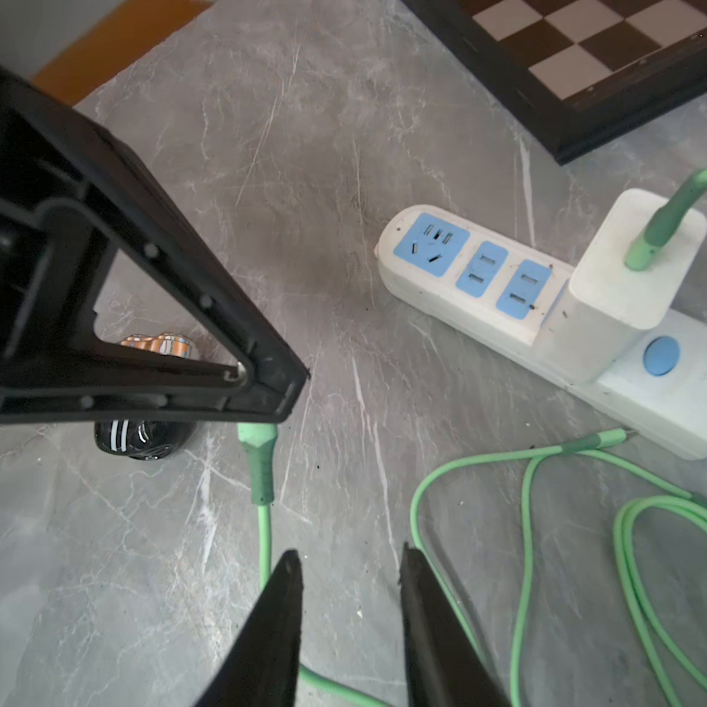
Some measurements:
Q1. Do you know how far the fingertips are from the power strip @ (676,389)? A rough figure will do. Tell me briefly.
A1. Looks like 17 cm.

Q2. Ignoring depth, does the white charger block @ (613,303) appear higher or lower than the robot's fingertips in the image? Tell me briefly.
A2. The white charger block @ (613,303) is higher in the image.

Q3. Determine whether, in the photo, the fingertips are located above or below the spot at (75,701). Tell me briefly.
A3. In the photo, the fingertips are above the spot at (75,701).

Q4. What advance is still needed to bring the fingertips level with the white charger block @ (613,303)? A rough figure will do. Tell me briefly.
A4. I'd say 7 cm.

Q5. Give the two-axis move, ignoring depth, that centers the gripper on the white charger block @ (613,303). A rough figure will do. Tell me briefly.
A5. Correction is 9 cm to the right and 4 cm up.

